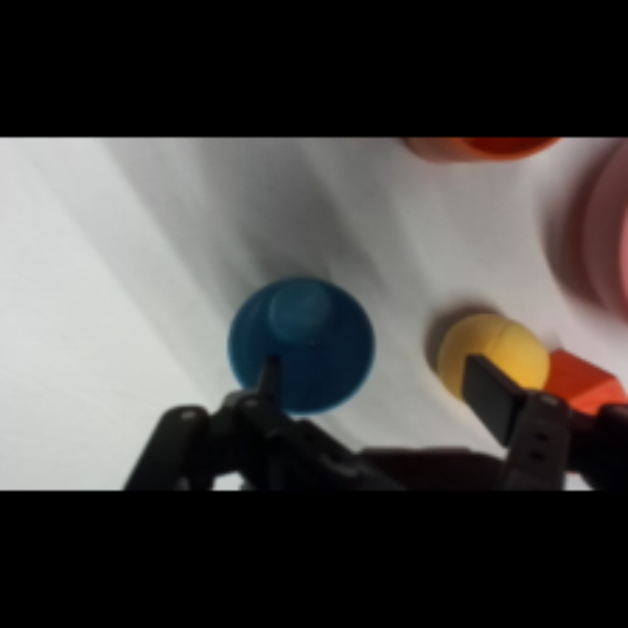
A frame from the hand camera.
Query: How far back from the lens is the point at (29, 158)? In centimeters, please. Number only.
Result: 23.4
Query: I want to know how far the point at (49, 231) is from the camera. In centimeters, please. Number only.
Result: 24.8
Query: Need to know the nearer one: the point at (421, 346) or the pink bowl located at (606, 225).
Result: pink bowl located at (606, 225)
